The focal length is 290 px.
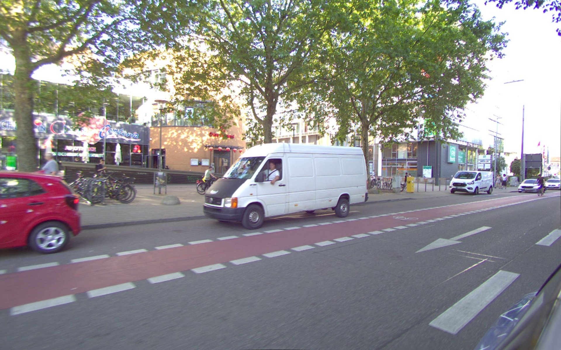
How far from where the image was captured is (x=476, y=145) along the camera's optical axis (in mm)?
55522

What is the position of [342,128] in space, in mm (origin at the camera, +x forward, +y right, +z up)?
(30641, 6913, 4417)

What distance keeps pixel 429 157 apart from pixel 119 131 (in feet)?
148

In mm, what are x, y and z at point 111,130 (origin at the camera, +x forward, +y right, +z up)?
(35758, -20429, 4940)

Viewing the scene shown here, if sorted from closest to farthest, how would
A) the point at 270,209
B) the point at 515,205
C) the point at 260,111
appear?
the point at 270,209 < the point at 515,205 < the point at 260,111

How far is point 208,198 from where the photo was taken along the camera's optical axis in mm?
8389

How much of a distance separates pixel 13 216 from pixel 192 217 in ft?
16.1

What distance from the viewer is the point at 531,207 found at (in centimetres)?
1373

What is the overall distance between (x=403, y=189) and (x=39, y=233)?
81.7 feet

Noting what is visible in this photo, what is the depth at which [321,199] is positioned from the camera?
980 cm

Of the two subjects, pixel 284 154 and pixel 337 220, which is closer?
pixel 284 154

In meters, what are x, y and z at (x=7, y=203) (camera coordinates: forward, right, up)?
(5.00, -4.63, -0.53)

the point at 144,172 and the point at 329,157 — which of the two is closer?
the point at 329,157

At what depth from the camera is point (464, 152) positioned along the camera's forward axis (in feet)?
170

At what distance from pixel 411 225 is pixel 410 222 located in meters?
0.39

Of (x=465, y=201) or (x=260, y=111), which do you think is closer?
(x=465, y=201)

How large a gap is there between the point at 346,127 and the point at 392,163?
31446mm

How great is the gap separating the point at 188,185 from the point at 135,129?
65.0 ft

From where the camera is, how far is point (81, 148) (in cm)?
3387

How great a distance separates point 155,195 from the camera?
1565 centimetres

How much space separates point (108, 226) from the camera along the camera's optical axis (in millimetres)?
8021

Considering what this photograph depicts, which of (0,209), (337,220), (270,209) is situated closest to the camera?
(0,209)

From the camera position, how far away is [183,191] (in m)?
18.2
